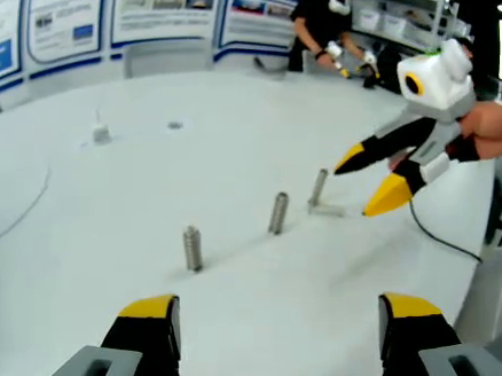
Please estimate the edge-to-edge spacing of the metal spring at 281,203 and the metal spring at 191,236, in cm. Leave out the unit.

9.3

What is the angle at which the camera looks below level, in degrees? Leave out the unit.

37

